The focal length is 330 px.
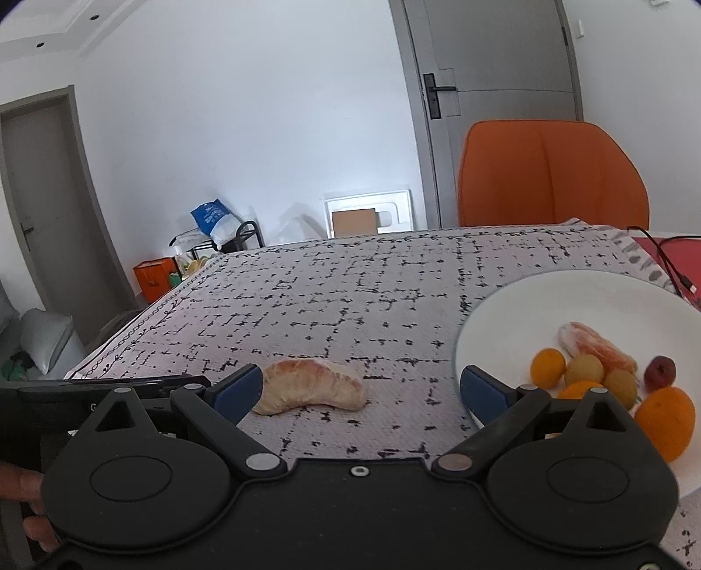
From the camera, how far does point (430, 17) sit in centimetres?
112.1

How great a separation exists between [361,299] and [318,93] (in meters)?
1.52

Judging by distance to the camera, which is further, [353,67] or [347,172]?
[347,172]

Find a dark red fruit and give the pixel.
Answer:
[662, 371]

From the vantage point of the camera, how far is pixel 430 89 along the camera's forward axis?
1314 millimetres

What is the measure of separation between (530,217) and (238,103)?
165.2 centimetres

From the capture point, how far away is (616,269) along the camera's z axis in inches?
10.82

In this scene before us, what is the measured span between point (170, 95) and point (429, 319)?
2.19m

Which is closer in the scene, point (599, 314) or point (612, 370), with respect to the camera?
point (612, 370)

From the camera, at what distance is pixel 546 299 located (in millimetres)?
223

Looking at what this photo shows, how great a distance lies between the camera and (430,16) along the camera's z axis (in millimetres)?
1117

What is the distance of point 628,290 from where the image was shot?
0.20m

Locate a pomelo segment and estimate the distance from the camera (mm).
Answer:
(596, 346), 169 mm

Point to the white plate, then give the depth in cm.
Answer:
(547,297), 22.3 cm

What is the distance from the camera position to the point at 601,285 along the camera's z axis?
0.21 m

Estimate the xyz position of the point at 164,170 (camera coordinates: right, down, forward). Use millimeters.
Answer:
(-1330, -805, 1822)

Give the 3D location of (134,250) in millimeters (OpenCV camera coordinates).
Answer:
(-1866, -323, 2219)

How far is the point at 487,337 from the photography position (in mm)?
199

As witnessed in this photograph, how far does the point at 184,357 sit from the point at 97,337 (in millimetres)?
2549

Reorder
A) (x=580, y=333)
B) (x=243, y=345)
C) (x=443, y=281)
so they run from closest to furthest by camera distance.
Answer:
(x=580, y=333) → (x=243, y=345) → (x=443, y=281)
